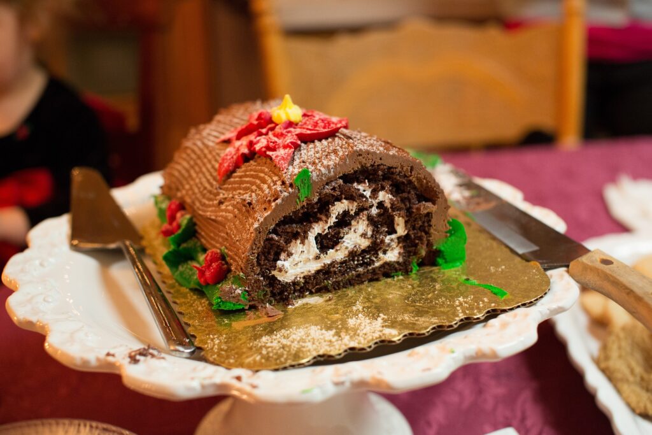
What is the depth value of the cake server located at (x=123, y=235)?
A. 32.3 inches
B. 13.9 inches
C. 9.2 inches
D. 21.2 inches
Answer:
D
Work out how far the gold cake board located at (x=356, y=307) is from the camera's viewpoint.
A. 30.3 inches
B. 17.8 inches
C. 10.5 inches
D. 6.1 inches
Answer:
B
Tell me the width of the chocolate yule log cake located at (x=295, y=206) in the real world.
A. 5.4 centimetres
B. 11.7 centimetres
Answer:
B
